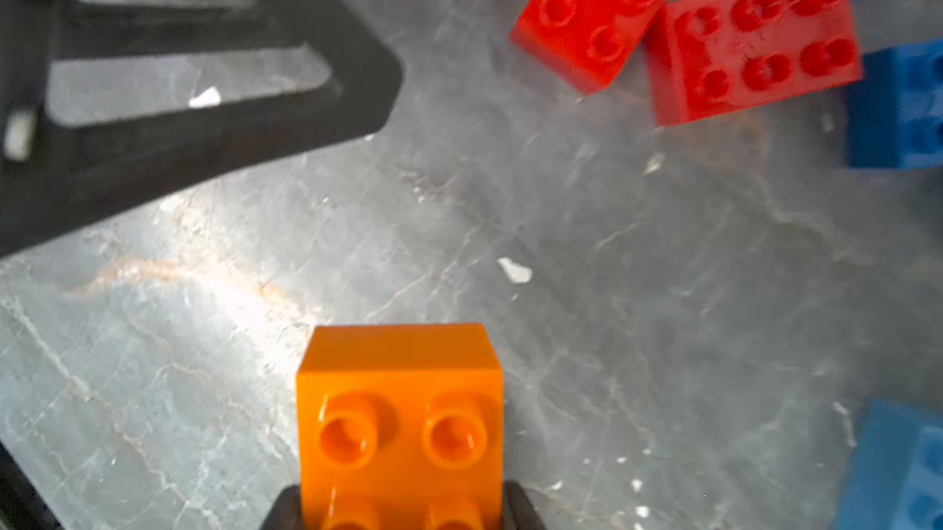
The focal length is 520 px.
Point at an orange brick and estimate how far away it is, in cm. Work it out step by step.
Pixel: (397, 394)
Opposite edges: (301, 496), (502, 495)
Size in the image = √((502 - 301)² + (496 - 495)²) = 201 px
Real size ≈ 3.2 cm
Distance = focal length · real size / size in the image = 520 · 3.2 / 201 = 8.3 cm
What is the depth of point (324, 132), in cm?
10.3
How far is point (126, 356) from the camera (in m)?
0.185
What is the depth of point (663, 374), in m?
0.171
